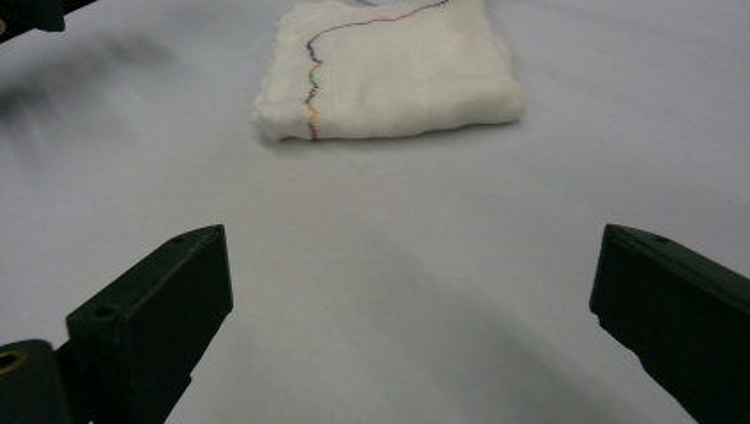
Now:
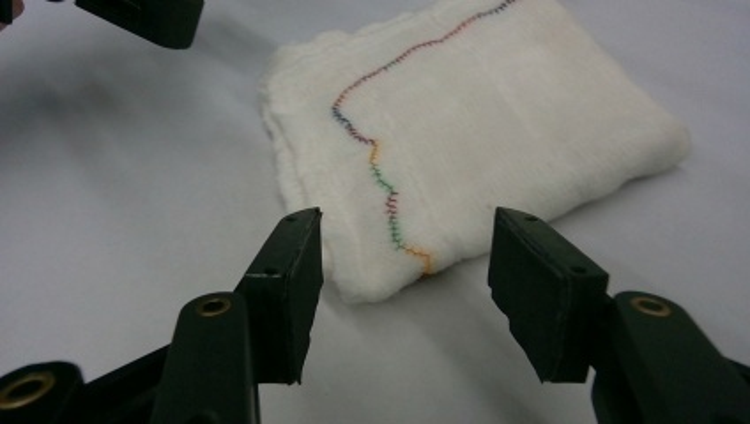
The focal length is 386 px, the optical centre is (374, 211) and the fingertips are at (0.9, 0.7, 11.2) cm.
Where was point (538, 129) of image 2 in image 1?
[420, 74]
